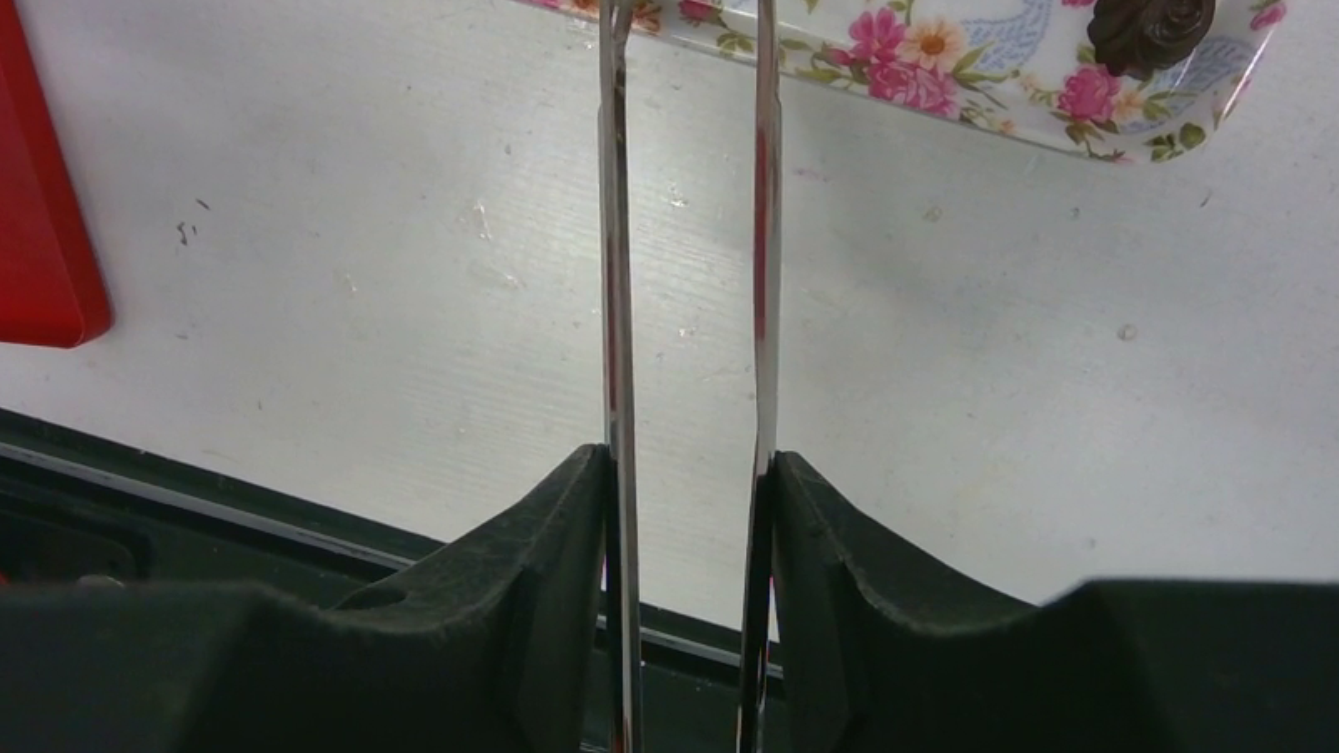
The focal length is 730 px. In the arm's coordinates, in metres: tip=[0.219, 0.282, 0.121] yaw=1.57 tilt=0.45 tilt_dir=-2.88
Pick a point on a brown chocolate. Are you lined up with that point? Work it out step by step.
Brown chocolate: pixel (1151, 24)
Going straight down, the gripper lands at: (732, 285)
Gap right in the image ≈ 0.111 m
Gap up in the image ≈ 0.082 m
Image right, in the arm's axes = (cos(yaw), sin(yaw)) = (cos(1.57), sin(1.57)) = (0.001, 1.000)
Image up, in the arm's axes = (-sin(yaw), cos(yaw)) = (-1.000, 0.001)
Move = gap right · image right + gap up · image up = 0.111 · (0.001, 1.000) + 0.082 · (-1.000, 0.001) = (-0.082, 0.111) m
Target = tip + move = (0.219, 0.282) + (-0.082, 0.111) = (0.137, 0.393) m
Distance to move = √((-0.082)² + 0.111²) = 0.138 m
Lined up (within 0.02 m)? 0.138 ≥ 0.02, so no
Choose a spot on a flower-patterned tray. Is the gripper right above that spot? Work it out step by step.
Flower-patterned tray: pixel (959, 44)
Going straight down, the gripper lands at: (732, 285)
Gap right in the image ≈ 0.065 m
Gap up in the image ≈ 0.077 m
Image right, in the arm's axes = (cos(yaw), sin(yaw)) = (cos(1.57), sin(1.57)) = (0.001, 1.000)
Image up, in the arm's axes = (-sin(yaw), cos(yaw)) = (-1.000, 0.001)
Move = gap right · image right + gap up · image up = 0.065 · (0.001, 1.000) + 0.077 · (-1.000, 0.001) = (-0.077, 0.065) m
Target = tip + move = (0.219, 0.282) + (-0.077, 0.065) = (0.142, 0.347) m
Distance to move = √((-0.077)² + 0.065²) = 0.101 m
Lined up (within 0.02 m)? 0.101 ≥ 0.02, so no
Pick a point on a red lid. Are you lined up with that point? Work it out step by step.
Red lid: pixel (54, 311)
Going straight down, the gripper lands at: (732, 285)
Gap right in the image ≈ -0.271 m
Gap up in the image ≈ -0.021 m
Image right, in the arm's axes = (cos(yaw), sin(yaw)) = (cos(1.57), sin(1.57)) = (0.001, 1.000)
Image up, in the arm's axes = (-sin(yaw), cos(yaw)) = (-1.000, 0.001)
Move = gap right · image right + gap up · image up = -0.271 · (0.001, 1.000) + (-0.021) · (-1.000, 0.001) = (0.021, -0.271) m
Target = tip + move = (0.219, 0.282) + (0.021, -0.271) = (0.240, 0.011) m
Distance to move = √(0.021² + (-0.271)²) = 0.272 m
Lined up (within 0.02 m)? 0.272 ≥ 0.02, so no
